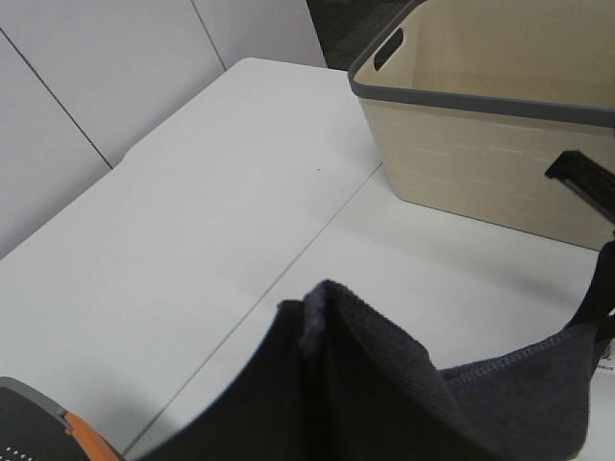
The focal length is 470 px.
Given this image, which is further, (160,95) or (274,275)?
(160,95)

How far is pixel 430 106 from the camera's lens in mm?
522

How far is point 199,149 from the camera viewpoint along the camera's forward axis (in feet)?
3.32

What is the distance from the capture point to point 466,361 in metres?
0.52

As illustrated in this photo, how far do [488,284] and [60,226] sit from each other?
83.3cm

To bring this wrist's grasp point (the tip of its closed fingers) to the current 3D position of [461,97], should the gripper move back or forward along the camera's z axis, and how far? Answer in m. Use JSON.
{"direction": "forward", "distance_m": 0.371}

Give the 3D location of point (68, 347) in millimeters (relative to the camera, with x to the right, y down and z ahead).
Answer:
(-363, 211, 733)

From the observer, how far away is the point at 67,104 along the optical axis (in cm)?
100.7

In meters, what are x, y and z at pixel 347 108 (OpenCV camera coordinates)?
(0.082, -0.199, 0.930)

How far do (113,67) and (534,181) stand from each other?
35.69 inches

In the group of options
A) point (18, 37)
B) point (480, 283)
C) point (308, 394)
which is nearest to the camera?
point (308, 394)

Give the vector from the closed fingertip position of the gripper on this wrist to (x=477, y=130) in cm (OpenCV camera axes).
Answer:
(18.4, -11.7, 39.1)

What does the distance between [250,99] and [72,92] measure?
0.37 meters

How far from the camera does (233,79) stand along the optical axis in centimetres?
119.2

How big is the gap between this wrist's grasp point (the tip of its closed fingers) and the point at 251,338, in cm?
53.5

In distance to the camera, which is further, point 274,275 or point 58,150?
point 58,150

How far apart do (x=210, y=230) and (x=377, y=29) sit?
2330 millimetres

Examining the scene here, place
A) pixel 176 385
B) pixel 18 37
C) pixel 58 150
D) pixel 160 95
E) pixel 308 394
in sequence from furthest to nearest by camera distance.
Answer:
pixel 160 95
pixel 58 150
pixel 18 37
pixel 176 385
pixel 308 394

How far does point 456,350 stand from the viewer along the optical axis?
52.9cm

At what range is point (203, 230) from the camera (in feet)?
2.69

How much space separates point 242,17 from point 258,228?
0.74 m

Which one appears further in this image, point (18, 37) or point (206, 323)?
point (18, 37)

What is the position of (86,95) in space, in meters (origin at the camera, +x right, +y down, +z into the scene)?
(-0.472, -0.246, 1.032)

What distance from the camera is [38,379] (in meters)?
0.71

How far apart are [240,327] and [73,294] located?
349mm

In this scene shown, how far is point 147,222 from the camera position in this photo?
2.923ft

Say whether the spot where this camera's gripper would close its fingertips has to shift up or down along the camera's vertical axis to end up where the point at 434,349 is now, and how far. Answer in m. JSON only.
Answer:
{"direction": "down", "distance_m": 0.126}
